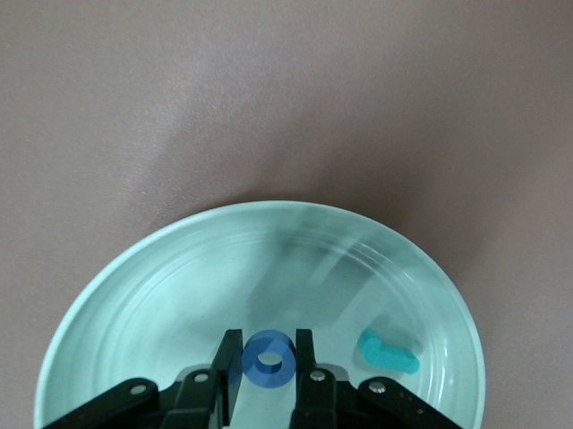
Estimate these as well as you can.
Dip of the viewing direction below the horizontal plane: 79 deg
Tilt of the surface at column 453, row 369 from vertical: 42 deg
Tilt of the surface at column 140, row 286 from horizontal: 39 deg
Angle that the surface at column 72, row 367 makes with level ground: 54 deg
